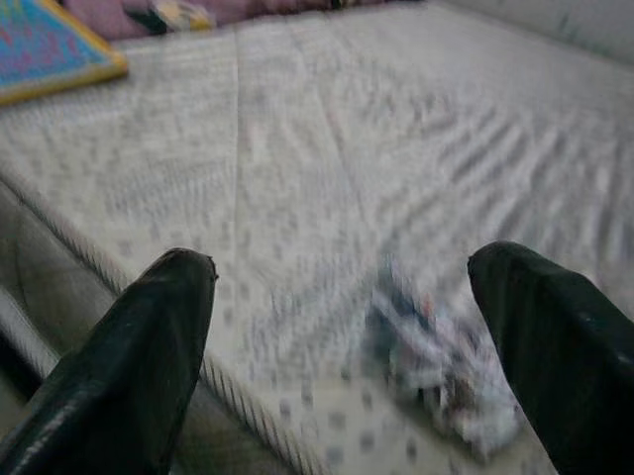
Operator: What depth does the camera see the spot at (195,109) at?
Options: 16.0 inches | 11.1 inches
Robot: 16.0 inches
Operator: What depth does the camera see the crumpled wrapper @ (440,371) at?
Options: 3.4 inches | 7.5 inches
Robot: 7.5 inches
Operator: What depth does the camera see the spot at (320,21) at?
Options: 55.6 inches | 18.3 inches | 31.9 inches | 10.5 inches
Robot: 31.9 inches
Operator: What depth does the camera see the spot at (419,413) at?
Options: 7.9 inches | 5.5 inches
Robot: 7.9 inches
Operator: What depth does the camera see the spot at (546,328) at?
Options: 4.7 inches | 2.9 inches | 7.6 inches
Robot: 2.9 inches
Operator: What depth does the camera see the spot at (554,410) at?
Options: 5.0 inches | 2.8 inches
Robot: 2.8 inches
